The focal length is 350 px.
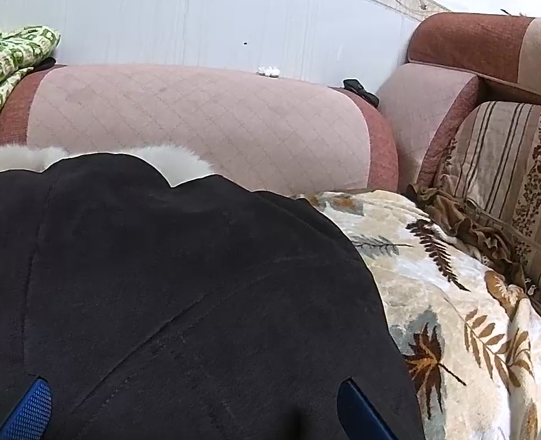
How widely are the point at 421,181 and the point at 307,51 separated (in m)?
0.43

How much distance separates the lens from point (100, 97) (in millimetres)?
523

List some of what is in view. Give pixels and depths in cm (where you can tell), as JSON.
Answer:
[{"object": "red-brown armrest", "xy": [484, 38]}, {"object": "pink quilted bolster", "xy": [200, 124], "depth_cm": 56.7}, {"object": "collar", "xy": [82, 161], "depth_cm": 22.3}]

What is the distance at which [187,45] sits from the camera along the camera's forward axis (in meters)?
0.76

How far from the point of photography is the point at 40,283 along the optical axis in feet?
0.40

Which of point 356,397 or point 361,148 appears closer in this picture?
point 356,397

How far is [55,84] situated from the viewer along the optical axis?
0.51m

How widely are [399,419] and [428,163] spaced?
2.353ft

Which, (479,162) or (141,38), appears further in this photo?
(141,38)

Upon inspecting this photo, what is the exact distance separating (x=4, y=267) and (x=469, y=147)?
76.6 centimetres

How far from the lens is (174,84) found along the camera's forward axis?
22.57 inches

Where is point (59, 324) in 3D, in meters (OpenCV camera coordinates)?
(-0.081, 0.039, 0.112)

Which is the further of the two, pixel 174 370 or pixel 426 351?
pixel 426 351

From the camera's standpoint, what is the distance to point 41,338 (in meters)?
0.11

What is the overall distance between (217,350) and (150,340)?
0.089ft

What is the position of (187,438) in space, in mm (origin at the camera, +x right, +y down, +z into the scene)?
(-28, 79, 106)

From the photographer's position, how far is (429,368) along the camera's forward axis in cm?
24.7

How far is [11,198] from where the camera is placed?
0.16 metres
